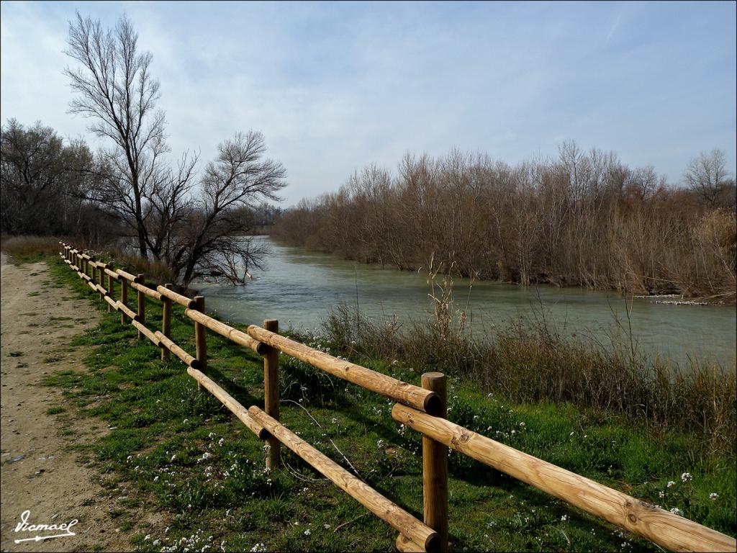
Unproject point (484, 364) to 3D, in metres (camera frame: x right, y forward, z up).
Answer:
(1.85, 8.34, -1.41)

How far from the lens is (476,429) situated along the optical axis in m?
5.46

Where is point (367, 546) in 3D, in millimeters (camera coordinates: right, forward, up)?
(-7, 3445, -1792)

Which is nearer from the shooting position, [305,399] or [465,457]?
[465,457]

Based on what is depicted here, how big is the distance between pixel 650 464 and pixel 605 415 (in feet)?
4.98

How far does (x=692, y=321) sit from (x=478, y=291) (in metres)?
10.4

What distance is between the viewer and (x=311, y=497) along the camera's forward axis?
408 cm

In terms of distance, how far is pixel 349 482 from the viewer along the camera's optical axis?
3.46 meters

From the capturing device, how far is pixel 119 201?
1061 inches

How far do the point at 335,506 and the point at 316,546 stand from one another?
1.67 ft

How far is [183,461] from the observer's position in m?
4.75

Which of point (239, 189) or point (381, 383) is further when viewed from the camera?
point (239, 189)

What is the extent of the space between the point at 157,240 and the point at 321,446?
2473cm

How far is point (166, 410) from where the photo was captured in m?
6.03

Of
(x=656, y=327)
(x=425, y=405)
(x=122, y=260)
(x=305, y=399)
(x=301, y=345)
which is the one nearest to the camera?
(x=425, y=405)

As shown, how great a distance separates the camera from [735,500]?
399 centimetres

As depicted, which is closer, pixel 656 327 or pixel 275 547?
pixel 275 547

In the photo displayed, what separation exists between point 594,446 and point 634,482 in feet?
2.16

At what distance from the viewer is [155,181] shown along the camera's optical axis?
89.9 feet

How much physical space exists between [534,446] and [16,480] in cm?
470

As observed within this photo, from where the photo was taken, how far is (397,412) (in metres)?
3.16

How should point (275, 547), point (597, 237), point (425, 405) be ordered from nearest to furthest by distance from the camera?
point (425, 405) < point (275, 547) < point (597, 237)

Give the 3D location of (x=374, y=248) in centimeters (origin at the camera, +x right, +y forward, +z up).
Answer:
(50, 4247, 226)
